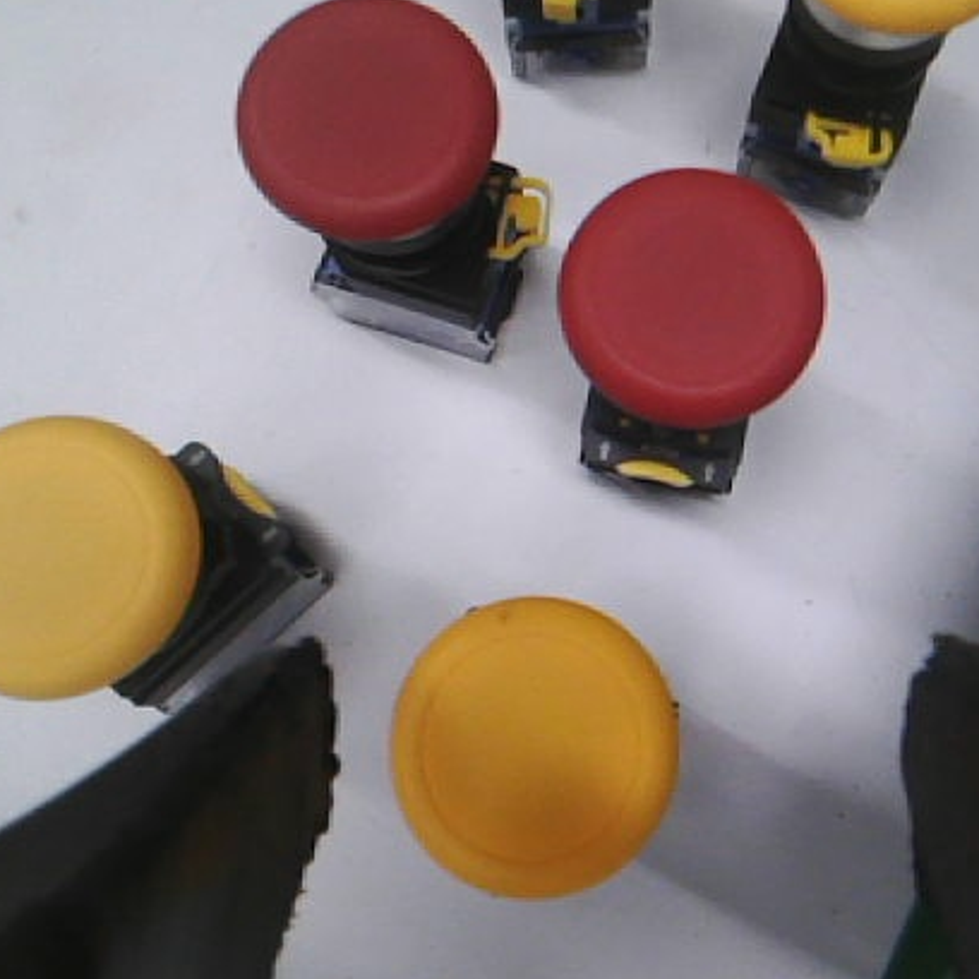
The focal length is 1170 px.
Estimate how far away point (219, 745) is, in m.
0.10
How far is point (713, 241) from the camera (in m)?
0.17
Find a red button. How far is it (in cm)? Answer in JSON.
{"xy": [368, 106], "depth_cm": 17.1}
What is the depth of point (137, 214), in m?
0.25
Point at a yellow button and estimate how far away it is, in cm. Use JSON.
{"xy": [533, 730], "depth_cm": 15.4}
